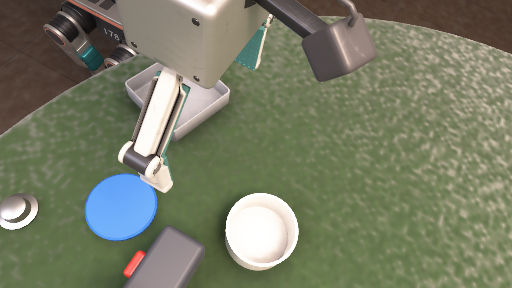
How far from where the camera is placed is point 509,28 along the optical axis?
6.822 ft

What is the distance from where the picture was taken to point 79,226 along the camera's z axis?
19.98 inches

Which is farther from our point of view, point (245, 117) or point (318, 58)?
point (245, 117)

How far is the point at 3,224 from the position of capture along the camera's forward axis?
491 millimetres

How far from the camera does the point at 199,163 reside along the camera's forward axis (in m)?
0.578

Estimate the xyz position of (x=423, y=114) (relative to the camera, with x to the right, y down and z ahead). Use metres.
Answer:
(0.333, -0.059, 0.689)

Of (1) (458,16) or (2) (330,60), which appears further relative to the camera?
(1) (458,16)

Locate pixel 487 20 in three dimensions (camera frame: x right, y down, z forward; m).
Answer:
(1.392, -0.743, 2.086)

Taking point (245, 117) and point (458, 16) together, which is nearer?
point (245, 117)

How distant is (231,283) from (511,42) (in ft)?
7.537

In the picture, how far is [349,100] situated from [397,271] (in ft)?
1.046

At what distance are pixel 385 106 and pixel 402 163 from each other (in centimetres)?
12.3

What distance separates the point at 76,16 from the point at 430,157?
1044 mm

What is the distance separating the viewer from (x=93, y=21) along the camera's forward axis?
1.084 m

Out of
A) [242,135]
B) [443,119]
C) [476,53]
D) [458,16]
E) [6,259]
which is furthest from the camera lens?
[458,16]

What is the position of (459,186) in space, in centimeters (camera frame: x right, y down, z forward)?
(36.6, 7.7, 62.4)

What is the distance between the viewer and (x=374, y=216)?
576 millimetres

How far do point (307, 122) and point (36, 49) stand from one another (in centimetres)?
147.4

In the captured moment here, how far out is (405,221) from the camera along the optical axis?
1.902 ft

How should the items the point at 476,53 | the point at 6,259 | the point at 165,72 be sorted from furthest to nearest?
the point at 476,53 > the point at 6,259 > the point at 165,72

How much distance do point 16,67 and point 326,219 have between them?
156.1cm

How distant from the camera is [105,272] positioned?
484 millimetres

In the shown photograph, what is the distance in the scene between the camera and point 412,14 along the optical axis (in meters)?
2.019
